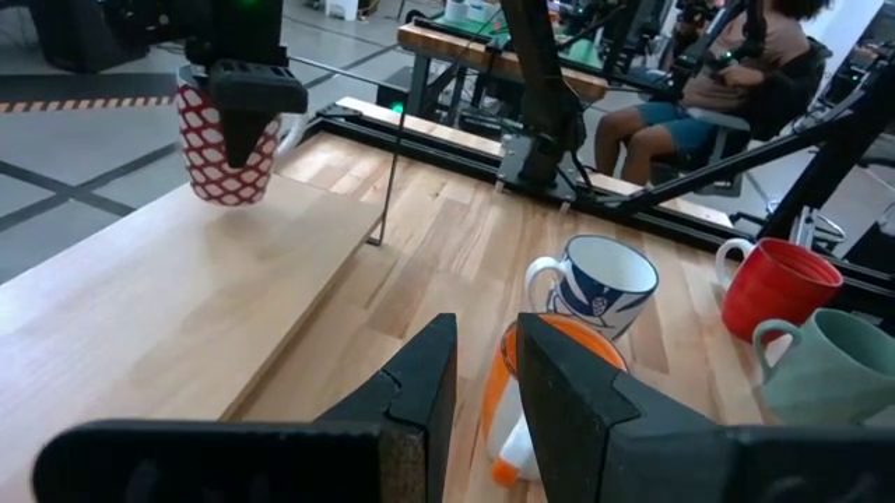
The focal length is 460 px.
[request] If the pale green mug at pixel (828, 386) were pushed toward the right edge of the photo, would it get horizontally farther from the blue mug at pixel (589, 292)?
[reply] Yes
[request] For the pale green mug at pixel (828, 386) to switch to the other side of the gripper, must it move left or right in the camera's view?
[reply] Left
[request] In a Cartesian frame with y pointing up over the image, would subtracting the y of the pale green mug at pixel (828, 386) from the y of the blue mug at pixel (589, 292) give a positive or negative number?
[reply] Positive
